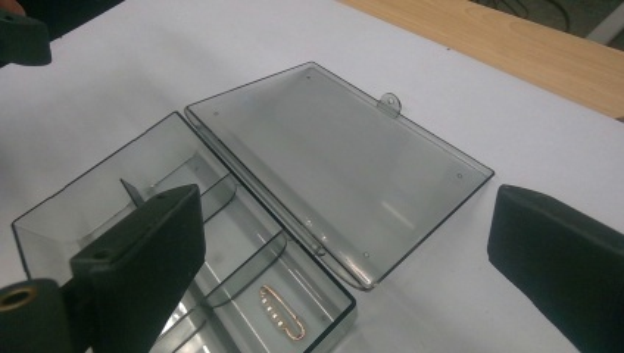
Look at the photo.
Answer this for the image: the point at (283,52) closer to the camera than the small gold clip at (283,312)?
no

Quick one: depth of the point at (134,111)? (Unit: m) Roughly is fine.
0.31 m

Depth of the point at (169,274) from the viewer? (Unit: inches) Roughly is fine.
3 in

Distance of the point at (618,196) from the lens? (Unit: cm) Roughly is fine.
19 cm

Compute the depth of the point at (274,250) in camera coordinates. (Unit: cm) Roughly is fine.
19 cm

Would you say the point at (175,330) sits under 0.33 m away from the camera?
yes

